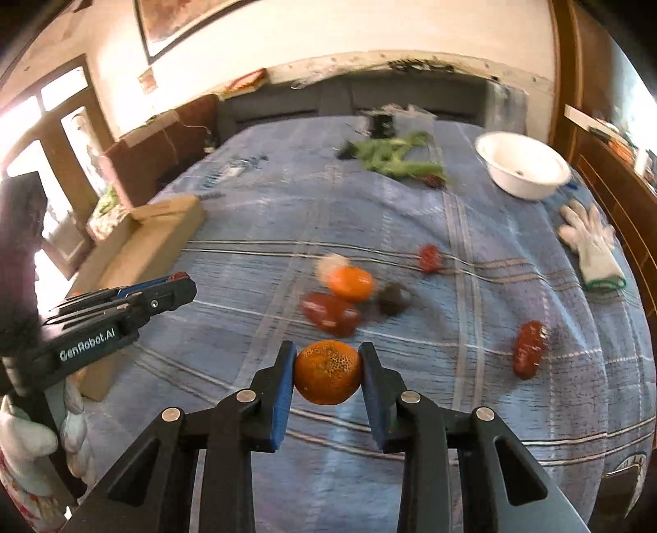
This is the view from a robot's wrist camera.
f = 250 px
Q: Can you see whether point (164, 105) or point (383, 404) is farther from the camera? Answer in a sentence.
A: The more distant is point (164, 105).
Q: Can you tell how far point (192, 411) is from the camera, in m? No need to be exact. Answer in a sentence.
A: I'd estimate 0.16 m.
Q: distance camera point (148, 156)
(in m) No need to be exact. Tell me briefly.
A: Maybe 1.13 m.
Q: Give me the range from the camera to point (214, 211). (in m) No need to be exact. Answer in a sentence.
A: The depth is 0.33 m.
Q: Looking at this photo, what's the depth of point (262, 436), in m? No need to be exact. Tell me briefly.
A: Close to 0.06 m.
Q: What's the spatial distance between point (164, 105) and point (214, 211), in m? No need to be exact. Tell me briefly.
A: ~2.48 m
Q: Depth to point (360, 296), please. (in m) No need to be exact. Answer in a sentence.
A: Its depth is about 0.18 m.
